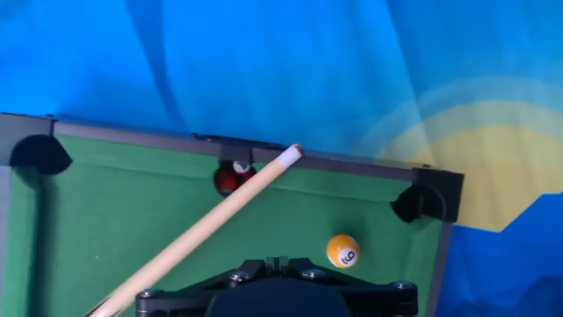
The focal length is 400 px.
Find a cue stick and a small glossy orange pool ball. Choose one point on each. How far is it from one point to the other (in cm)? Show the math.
Cue stick: pixel (142, 281), depth ≈ 29.1 cm
Small glossy orange pool ball: pixel (343, 247), depth ≈ 30.4 cm
Difference across the image ≈ 15.0 cm
Depth difference = 30.4 − 29.1 = 1.3 cm
Total distance = √(difference across the image² + depth difference²) = √(15.0² + 1.3²) = 15.1 cm
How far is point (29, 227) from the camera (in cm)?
30.0
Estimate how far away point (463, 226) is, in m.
0.388
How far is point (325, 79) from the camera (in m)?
0.367
